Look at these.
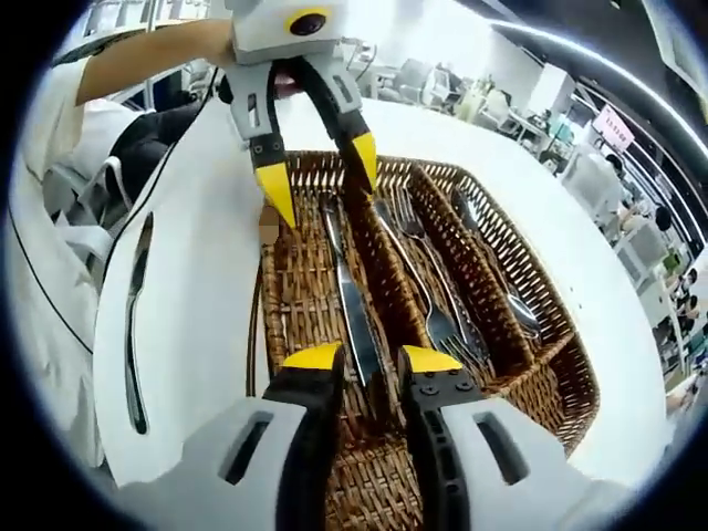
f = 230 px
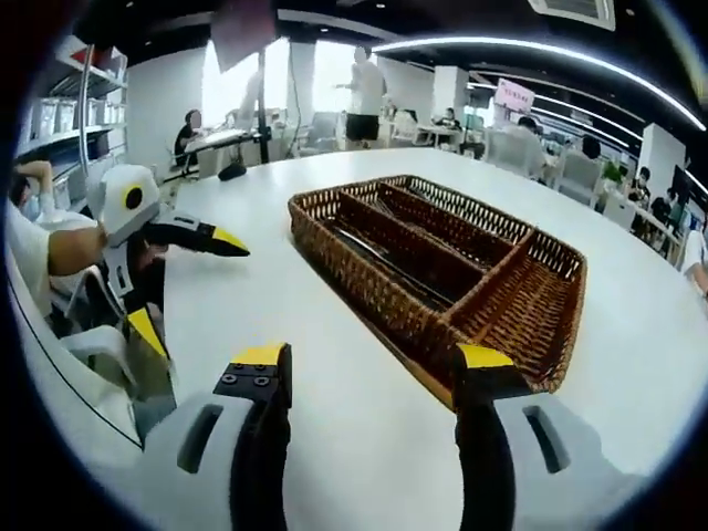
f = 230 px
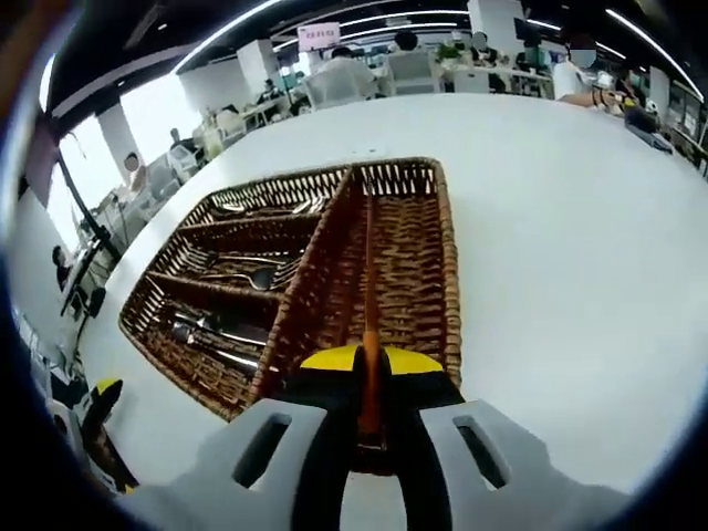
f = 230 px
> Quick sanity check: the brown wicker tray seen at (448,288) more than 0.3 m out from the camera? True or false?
False.
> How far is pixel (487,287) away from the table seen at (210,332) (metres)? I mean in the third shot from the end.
Close to 0.222 m.
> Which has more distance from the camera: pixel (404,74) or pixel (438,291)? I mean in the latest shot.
Pixel (404,74), it's more distant.
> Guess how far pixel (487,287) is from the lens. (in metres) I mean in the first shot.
I'd say 0.175 m.
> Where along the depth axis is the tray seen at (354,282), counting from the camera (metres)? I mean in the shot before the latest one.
Close to 0.210 m.
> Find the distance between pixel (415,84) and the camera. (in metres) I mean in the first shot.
2.496 m.
